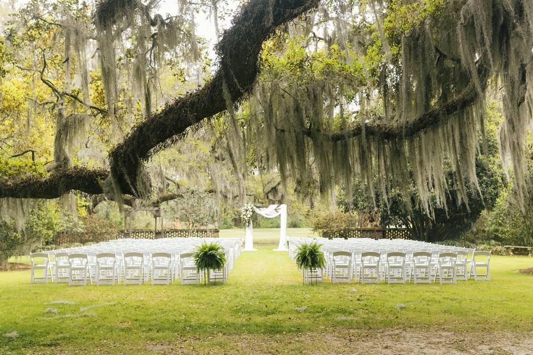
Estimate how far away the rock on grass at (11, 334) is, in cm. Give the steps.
Opposite edges: (2, 336), (18, 333)
Actual size: about 19.7 cm
Size in pixels = sqrt((18 - 2)^2 + (336 - 333)^2) = 16 px
Focal length: about 490 px
Distance from the camera = focal length * actual size / size in pixels = 490 * 19.7 / 16 = 603.3 cm
